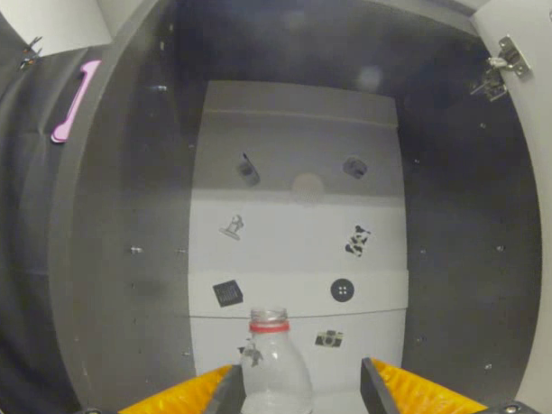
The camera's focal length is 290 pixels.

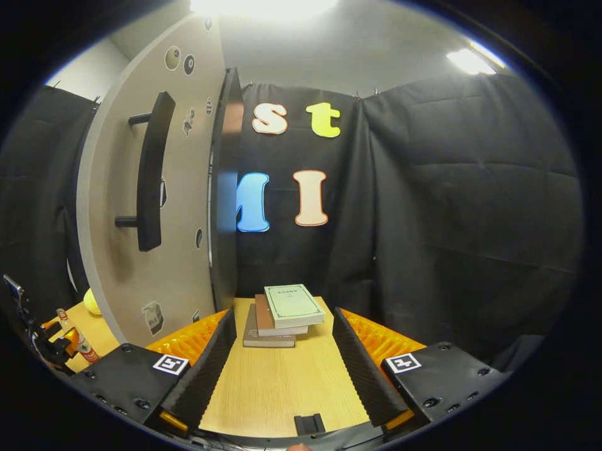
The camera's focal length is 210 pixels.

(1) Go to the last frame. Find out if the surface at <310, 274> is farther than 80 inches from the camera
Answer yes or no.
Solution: no
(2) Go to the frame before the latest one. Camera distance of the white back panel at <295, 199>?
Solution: approximately 16.6 inches
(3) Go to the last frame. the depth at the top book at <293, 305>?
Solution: approximately 25.1 inches
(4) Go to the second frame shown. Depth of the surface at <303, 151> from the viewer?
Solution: approximately 37.2 inches
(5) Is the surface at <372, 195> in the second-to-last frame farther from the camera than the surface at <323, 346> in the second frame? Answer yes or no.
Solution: no
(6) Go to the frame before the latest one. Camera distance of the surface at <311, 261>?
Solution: approximately 15.7 inches
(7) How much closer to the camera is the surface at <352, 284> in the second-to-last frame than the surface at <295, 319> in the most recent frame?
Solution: 6.8 inches
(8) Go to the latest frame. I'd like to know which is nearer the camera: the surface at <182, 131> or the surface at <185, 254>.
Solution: the surface at <182, 131>
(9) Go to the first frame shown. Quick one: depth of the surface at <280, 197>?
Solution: approximately 16.6 inches
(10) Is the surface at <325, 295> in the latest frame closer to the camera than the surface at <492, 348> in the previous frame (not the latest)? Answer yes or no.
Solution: no
